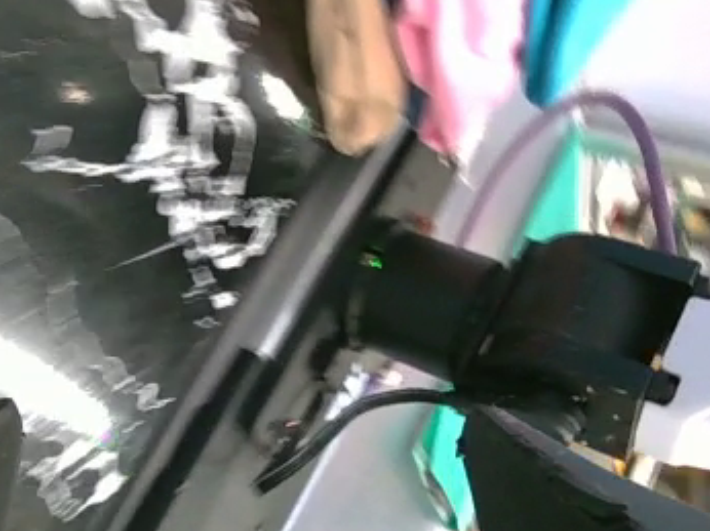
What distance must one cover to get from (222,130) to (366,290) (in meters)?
0.13

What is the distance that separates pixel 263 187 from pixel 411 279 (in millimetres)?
97

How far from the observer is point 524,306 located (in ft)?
1.14

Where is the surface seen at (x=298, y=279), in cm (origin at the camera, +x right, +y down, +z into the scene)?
(-2.6, 0.7, 36.3)

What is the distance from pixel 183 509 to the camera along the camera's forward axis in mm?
334

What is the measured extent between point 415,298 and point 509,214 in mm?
260

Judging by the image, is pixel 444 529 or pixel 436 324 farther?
pixel 444 529

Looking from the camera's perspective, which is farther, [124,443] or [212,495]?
[212,495]

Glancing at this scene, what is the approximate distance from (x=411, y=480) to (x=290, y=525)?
206 millimetres

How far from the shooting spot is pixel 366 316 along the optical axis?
38.6 cm

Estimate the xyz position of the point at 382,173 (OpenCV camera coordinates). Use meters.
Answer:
(0.012, -0.044, 0.394)

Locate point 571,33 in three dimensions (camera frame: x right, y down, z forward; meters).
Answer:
(0.083, -0.090, 0.329)

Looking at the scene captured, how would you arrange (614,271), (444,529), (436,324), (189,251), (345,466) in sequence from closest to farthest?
(189,251), (614,271), (436,324), (345,466), (444,529)

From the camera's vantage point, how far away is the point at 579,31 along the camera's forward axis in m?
0.33

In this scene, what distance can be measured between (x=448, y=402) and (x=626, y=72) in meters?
0.42

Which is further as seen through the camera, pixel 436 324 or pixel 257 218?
pixel 436 324

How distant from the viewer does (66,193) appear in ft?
0.73

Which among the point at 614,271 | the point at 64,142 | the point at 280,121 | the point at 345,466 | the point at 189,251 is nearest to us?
the point at 64,142

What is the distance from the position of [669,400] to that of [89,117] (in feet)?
0.75

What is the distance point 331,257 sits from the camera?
0.38 meters

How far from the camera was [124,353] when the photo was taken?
0.879ft

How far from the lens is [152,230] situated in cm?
26.1

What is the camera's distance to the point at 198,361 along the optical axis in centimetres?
31.3
